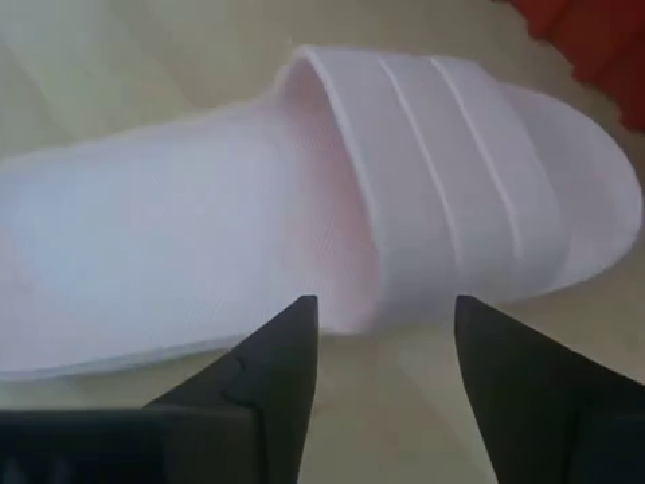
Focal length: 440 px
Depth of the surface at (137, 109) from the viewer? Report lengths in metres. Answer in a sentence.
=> The camera is separated from the surface at (137, 109) by 0.196m.
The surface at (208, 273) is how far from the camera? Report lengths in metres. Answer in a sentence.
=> The estimated depth of the surface at (208, 273) from the camera is 0.150m.
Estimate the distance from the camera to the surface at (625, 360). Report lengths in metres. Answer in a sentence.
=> The surface at (625, 360) sits 0.171m from the camera.
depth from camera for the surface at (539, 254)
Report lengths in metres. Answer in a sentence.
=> In camera coordinates, the surface at (539, 254) has a depth of 0.133m.
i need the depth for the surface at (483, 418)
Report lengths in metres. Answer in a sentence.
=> As far as I can tell, the surface at (483, 418) is 0.084m from the camera.
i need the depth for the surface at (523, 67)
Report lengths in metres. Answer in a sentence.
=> As far as I can tell, the surface at (523, 67) is 0.209m from the camera.
